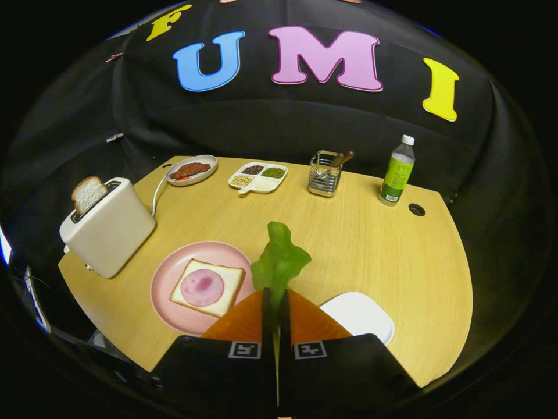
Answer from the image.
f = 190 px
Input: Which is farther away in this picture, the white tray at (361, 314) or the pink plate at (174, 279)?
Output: the pink plate
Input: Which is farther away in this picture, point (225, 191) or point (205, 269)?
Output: point (225, 191)
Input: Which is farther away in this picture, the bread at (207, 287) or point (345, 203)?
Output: point (345, 203)
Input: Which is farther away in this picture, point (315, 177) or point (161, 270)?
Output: point (315, 177)
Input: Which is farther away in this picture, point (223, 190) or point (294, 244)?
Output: point (223, 190)
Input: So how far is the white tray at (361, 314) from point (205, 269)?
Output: about 11.2 inches
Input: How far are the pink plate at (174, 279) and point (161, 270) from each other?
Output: about 1.4 inches
